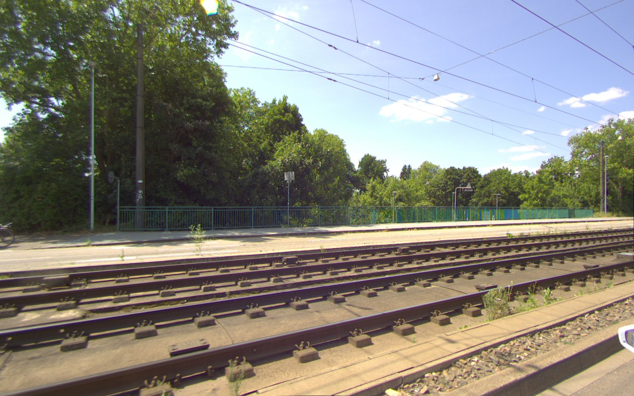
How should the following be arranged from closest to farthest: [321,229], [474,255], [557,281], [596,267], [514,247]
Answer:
[557,281] → [596,267] → [474,255] → [514,247] → [321,229]

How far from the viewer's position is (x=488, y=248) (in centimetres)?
1052

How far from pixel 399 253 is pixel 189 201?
1539cm

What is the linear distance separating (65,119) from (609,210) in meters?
67.4

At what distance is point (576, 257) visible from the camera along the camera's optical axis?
909 centimetres

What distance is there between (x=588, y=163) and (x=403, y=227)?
160 feet

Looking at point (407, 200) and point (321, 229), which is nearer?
point (321, 229)

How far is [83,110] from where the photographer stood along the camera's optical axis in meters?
20.0

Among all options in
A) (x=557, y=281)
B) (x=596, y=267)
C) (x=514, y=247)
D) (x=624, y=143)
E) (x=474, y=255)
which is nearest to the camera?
(x=557, y=281)

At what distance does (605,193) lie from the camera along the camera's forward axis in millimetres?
50040

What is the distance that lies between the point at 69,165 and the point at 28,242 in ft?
26.2

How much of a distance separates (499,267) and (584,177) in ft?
211

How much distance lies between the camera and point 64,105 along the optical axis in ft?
66.1

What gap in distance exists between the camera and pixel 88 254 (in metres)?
9.63

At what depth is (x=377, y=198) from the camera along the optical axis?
56662mm

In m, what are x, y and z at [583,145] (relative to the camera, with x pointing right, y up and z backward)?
(43.30, 8.63, -53.24)

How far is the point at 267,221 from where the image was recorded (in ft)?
74.3

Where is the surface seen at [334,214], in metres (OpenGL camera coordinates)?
(1.16, -1.10, -25.29)

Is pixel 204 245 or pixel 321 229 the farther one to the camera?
pixel 321 229

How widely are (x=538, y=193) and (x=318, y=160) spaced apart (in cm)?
3634

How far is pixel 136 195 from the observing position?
18.7 metres

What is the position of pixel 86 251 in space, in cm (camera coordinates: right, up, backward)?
(-747, -156, -1040)

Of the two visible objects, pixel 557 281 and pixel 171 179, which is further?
pixel 171 179
